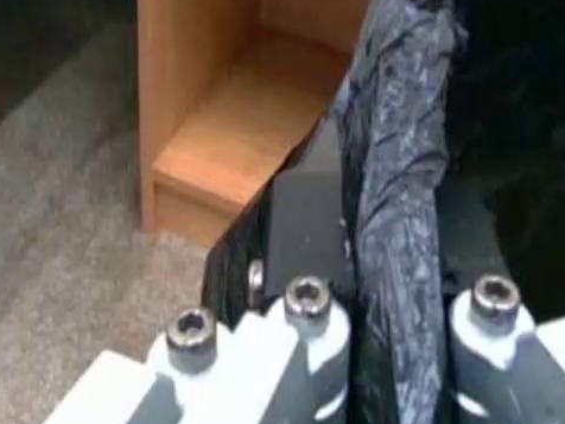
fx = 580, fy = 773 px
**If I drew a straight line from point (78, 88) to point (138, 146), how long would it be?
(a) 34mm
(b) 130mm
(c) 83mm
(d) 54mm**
b

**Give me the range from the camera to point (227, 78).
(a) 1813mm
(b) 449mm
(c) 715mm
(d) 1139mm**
c

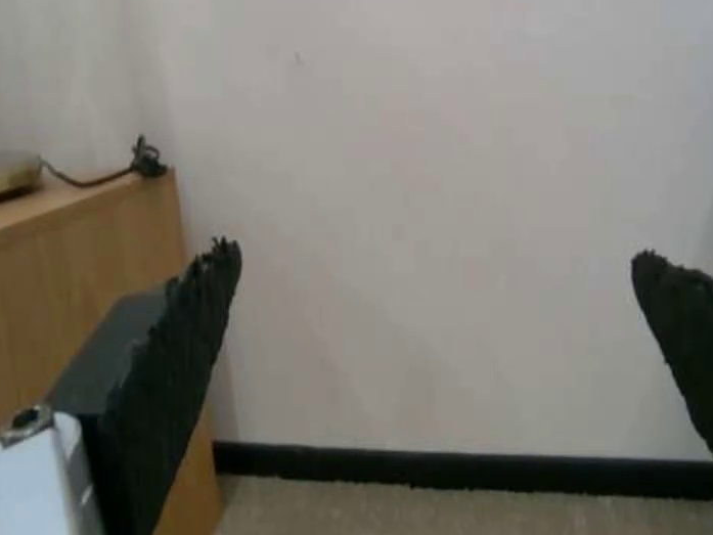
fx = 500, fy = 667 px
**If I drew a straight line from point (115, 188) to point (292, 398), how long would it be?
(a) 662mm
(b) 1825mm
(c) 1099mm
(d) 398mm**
d

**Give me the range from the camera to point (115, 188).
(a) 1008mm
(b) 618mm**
b

